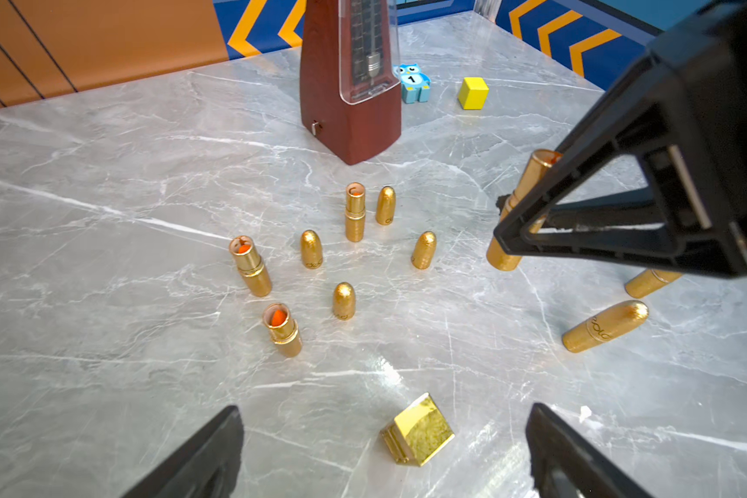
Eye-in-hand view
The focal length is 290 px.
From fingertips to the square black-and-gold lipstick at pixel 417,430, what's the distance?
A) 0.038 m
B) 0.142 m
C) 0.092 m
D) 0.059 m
D
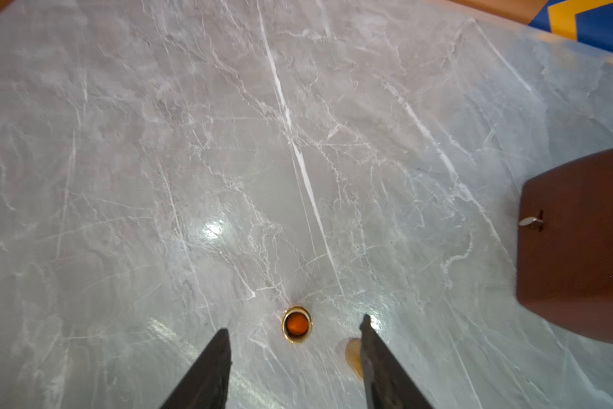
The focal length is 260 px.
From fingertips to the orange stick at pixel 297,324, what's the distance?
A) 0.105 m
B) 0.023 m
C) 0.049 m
C
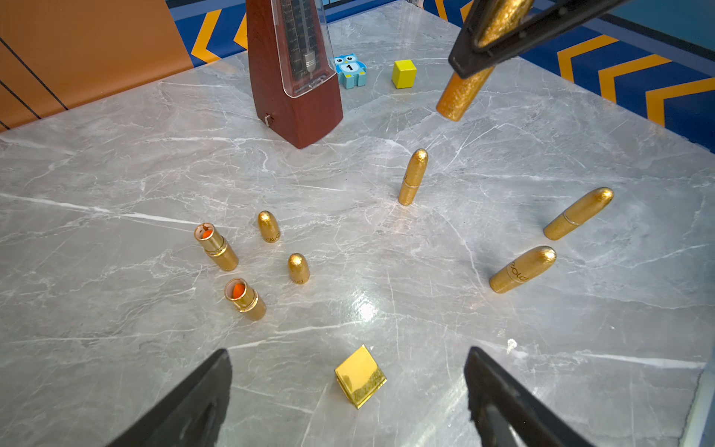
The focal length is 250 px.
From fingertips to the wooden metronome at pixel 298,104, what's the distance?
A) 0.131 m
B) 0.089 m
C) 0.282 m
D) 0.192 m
C
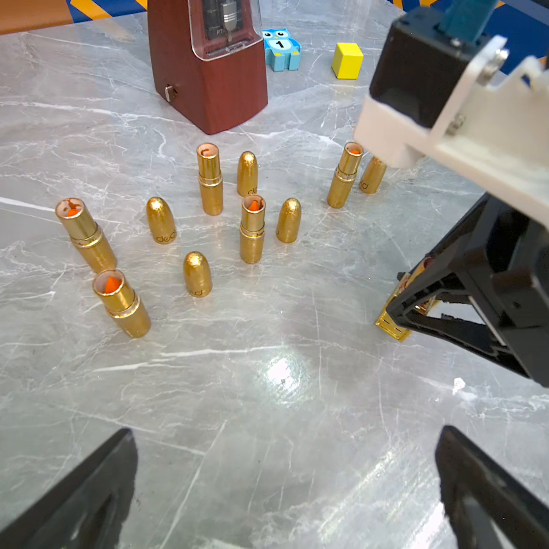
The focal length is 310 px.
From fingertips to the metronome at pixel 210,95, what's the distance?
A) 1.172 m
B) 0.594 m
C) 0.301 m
C
